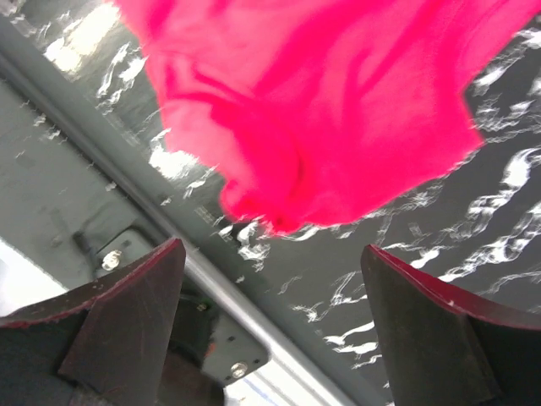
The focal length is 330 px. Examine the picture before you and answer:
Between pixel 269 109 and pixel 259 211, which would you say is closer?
pixel 269 109

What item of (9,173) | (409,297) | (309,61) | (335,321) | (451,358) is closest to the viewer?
(451,358)

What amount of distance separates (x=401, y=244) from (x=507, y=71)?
159 mm

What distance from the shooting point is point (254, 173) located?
0.901 ft

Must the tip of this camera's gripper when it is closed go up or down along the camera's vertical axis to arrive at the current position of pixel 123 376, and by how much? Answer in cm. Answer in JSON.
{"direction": "down", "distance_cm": 2.7}

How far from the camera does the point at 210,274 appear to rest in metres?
0.322

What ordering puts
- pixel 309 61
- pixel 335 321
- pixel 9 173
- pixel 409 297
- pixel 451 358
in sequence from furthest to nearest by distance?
pixel 335 321, pixel 9 173, pixel 309 61, pixel 409 297, pixel 451 358

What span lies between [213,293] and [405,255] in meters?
0.187

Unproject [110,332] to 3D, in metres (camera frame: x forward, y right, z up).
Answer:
(0.083, -0.041, -0.032)

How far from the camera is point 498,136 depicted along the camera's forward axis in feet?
0.875

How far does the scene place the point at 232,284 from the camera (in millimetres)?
333

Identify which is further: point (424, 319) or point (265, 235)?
point (265, 235)

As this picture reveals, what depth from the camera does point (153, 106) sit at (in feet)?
0.842

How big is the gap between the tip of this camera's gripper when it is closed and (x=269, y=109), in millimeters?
143

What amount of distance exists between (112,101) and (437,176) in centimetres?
27.1

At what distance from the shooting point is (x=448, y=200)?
28.8 cm

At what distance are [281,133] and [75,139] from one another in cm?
16.8

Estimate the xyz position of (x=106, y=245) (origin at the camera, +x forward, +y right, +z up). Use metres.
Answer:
(0.295, -0.150, -0.035)

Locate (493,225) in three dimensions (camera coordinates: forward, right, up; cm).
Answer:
(29.8, 20.0, -1.7)

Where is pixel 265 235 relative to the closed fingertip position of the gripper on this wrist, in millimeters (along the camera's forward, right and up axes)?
(152, -6, -7)

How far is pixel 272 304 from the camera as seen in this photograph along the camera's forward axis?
0.336 metres

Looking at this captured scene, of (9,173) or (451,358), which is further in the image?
(9,173)

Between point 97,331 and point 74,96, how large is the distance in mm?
240

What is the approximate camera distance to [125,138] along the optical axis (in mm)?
268

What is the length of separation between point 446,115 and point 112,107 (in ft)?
0.863

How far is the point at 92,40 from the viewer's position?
0.238 meters

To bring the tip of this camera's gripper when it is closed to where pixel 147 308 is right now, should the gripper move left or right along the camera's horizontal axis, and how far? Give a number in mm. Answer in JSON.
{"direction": "left", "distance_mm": 39}
